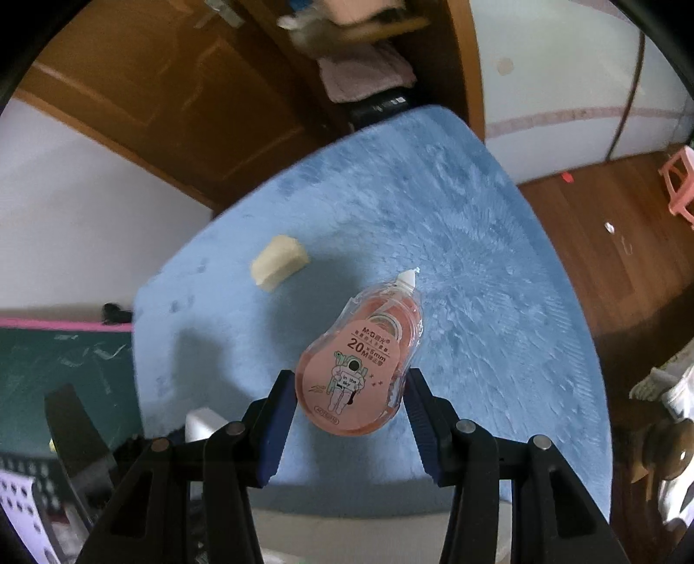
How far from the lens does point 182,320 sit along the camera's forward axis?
1.163 feet

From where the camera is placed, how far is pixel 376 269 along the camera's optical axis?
0.809 ft

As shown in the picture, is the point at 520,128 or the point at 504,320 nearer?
the point at 504,320

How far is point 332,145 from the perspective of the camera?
304 mm

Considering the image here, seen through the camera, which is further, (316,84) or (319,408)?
(316,84)

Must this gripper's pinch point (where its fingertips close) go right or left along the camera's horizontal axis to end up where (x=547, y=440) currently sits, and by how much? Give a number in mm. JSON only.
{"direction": "right", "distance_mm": 64}

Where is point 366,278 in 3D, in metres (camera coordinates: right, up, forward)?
(0.014, 0.026, 0.249)

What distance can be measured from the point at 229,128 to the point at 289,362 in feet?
3.88

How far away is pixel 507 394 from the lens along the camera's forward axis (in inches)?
7.10

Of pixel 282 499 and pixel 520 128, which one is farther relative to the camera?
pixel 520 128

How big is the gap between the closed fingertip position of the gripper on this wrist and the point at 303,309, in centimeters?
15.2

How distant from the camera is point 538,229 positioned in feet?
0.63

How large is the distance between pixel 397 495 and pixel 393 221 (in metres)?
0.26

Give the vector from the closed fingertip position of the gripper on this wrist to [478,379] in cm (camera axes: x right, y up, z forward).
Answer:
(10.1, -2.2, 6.4)

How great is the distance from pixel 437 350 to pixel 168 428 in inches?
16.77

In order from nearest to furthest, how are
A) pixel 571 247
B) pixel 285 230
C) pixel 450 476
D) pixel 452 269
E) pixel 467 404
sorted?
pixel 450 476
pixel 467 404
pixel 452 269
pixel 285 230
pixel 571 247

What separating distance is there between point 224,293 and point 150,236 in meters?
0.97

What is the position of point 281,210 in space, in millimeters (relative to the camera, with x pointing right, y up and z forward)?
(-87, 119, 312)

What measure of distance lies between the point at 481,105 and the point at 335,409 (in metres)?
0.70

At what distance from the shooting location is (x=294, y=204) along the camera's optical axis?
1.000 feet

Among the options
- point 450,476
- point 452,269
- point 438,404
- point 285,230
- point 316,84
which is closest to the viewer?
point 450,476

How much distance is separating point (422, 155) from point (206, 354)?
0.36 meters

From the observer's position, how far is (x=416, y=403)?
97mm

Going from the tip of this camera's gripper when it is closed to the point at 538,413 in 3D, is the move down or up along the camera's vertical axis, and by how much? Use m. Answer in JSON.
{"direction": "down", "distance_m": 0.050}

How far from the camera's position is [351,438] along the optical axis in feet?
0.73

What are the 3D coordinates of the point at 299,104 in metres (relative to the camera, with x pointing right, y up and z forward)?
(-0.228, 0.885, 0.914)

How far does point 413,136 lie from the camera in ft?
0.85
